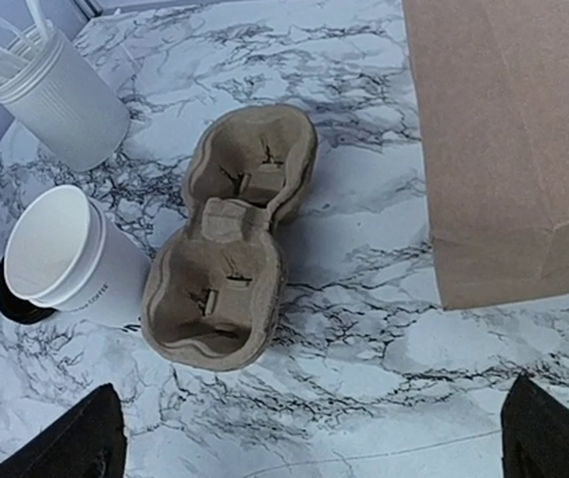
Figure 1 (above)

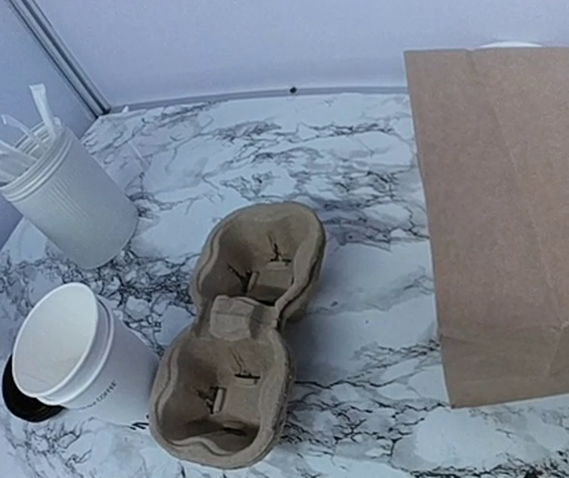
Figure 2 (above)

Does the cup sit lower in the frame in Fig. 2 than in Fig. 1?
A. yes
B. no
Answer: A.
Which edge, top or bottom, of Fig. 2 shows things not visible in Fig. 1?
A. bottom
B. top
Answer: B.
